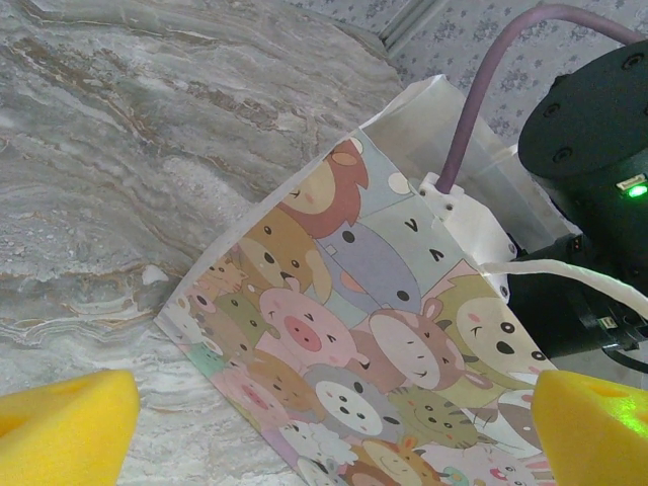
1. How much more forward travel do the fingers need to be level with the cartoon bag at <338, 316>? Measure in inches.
Approximately 3.8 inches.
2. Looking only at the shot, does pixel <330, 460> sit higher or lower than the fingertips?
Lower.
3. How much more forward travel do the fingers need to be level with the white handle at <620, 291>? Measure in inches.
Approximately 2.5 inches.
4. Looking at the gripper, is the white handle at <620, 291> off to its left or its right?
right
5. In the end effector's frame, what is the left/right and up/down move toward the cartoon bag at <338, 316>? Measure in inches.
Right by 0.1 inches, then down by 1.9 inches.
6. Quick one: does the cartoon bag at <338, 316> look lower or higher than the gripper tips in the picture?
Higher.
